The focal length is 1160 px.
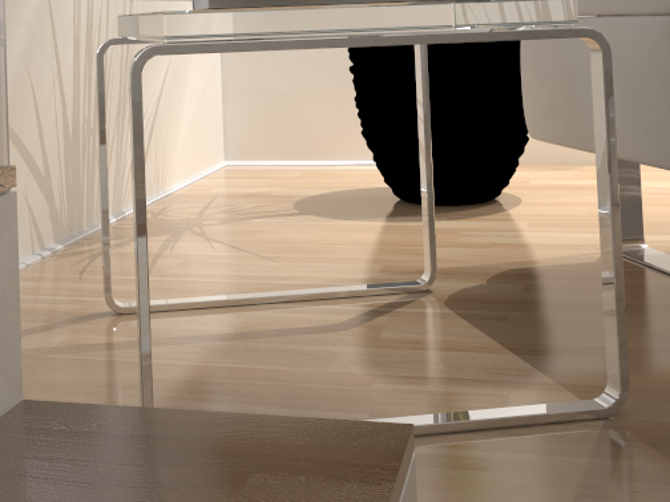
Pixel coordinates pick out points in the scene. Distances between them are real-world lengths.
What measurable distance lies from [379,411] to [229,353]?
0.26m

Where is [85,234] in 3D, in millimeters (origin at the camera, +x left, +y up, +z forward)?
(454, 25, 2149)

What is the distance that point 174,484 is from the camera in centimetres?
65

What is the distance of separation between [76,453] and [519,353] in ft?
2.64

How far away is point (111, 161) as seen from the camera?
2287 mm

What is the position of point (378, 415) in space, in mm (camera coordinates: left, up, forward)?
(-39, -154, 1217)

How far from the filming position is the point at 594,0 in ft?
5.22

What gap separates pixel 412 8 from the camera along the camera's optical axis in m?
1.08

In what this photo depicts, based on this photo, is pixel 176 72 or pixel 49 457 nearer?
pixel 49 457

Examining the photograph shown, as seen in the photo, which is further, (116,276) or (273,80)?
(273,80)

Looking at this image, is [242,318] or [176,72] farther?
[176,72]

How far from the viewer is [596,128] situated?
1.18m

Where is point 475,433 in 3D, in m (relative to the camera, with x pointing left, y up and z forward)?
(-0.13, -0.16, 1.17)

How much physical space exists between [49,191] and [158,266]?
27 centimetres

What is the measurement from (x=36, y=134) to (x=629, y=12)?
98 cm

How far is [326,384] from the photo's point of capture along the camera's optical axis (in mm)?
1308

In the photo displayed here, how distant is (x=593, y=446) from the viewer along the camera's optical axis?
1135mm

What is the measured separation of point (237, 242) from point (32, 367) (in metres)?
0.74

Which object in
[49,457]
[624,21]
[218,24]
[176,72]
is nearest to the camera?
[49,457]

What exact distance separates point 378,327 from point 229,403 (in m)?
0.32

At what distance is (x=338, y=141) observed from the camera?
9.99 ft

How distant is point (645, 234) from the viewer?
6.83ft

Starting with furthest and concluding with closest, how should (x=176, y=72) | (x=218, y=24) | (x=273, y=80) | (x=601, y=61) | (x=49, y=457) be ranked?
(x=273, y=80)
(x=176, y=72)
(x=601, y=61)
(x=218, y=24)
(x=49, y=457)
